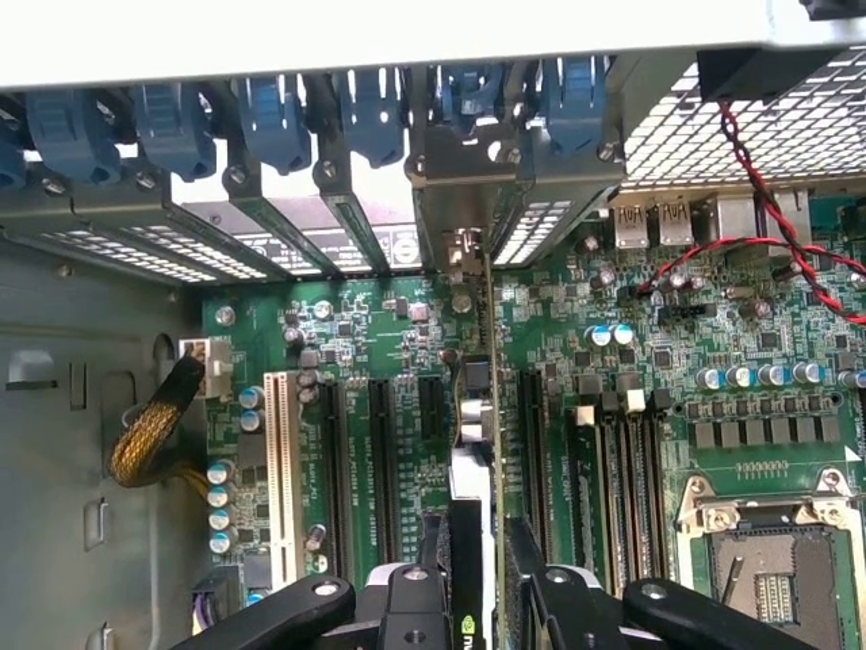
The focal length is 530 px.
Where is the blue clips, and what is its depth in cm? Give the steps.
Pixel: (371, 115)
Edges: (344, 121), (400, 113)
Size in the image = sqrt((400 - 344)**2 + (121 - 113)**2) = 57 px
Physical size ~ 1.2 cm
Distance = focal length * physical size / size in the image = 530 * 1.2 / 57 = 11.2 cm
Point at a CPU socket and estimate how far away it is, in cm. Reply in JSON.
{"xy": [778, 570], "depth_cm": 21.6}
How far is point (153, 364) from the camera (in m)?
0.201
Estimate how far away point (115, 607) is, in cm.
16.9
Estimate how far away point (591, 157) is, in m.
0.118
